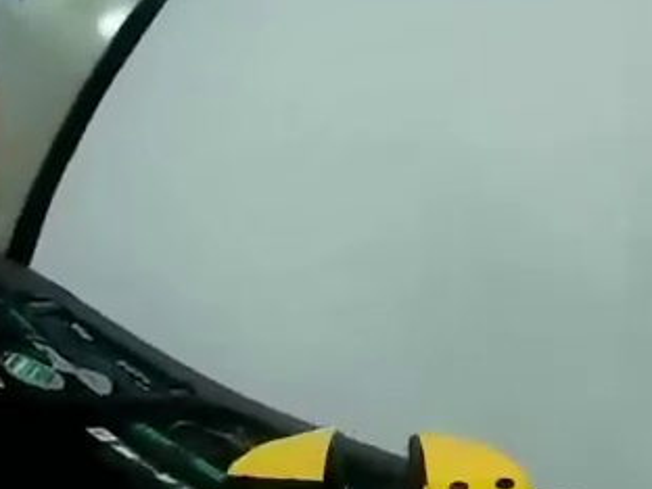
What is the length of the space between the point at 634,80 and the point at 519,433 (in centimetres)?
64.1

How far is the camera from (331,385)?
2.079ft

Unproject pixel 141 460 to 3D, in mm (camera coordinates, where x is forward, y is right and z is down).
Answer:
(223, -112, 127)

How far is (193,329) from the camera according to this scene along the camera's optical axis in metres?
0.726

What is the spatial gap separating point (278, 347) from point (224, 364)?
0.101 meters

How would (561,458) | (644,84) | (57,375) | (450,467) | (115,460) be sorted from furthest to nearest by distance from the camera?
(644,84)
(561,458)
(57,375)
(115,460)
(450,467)

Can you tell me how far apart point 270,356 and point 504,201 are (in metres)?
0.434

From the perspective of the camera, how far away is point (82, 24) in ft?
2.888

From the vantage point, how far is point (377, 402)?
0.608 metres

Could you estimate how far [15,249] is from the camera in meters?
0.896

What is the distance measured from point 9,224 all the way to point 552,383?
117.2cm

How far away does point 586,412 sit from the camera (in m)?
0.512

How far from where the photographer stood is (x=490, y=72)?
701mm

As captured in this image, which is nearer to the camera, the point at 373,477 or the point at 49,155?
the point at 373,477

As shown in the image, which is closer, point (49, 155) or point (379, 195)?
point (379, 195)

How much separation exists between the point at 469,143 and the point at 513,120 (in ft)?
0.290

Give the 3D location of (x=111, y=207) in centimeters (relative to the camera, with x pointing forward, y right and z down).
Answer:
(86.1, -45.8, -7.3)

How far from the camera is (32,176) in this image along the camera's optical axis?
0.911m

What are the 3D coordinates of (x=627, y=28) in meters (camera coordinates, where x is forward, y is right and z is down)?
(0.645, 0.585, -0.431)

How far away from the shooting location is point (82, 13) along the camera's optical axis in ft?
2.847

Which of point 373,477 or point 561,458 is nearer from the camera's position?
point 373,477

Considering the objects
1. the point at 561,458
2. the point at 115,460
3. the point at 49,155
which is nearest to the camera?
the point at 115,460

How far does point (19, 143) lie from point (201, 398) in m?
0.846
